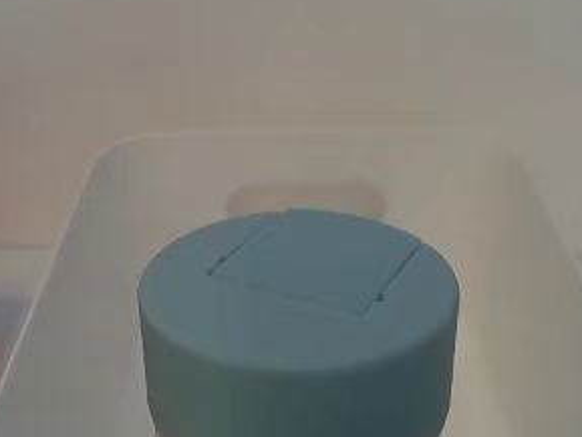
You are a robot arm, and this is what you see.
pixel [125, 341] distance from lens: 15 inches
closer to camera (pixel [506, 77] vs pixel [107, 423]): Pixel [107, 423]
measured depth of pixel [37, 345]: 11 inches
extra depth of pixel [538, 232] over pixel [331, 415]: 9 inches
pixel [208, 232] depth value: 5 inches
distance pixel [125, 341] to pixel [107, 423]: 2 inches
